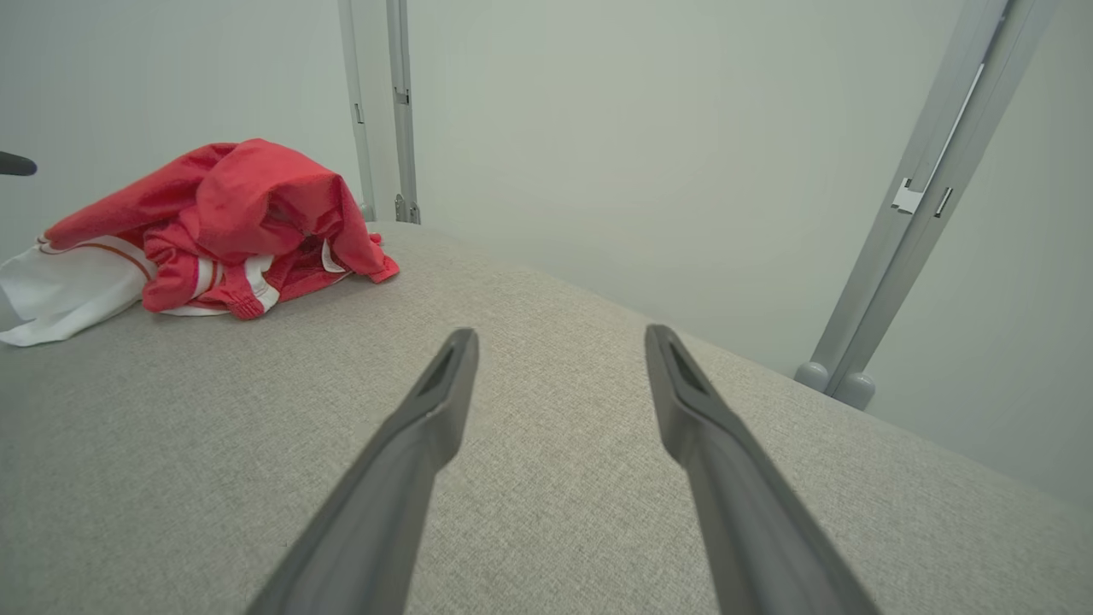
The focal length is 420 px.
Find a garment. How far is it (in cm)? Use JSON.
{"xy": [222, 221], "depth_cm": 29.4}
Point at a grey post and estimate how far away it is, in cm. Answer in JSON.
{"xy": [922, 196], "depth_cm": 45.1}
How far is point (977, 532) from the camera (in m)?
0.215
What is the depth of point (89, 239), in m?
0.297
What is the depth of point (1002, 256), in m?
0.424
